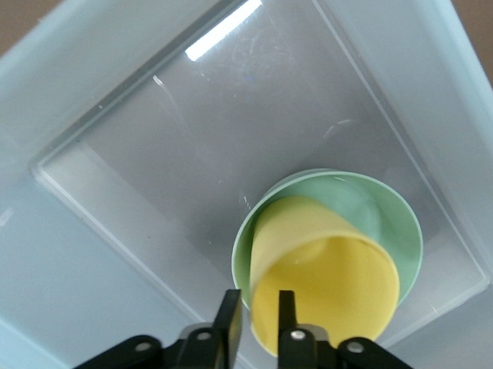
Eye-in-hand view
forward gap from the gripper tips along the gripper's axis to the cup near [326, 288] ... 2.0 inches
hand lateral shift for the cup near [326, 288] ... Right: 1.6 inches
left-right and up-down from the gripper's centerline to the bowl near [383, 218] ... Right: 3.3 inches and up: 1.2 inches
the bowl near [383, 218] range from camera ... 9.5 inches
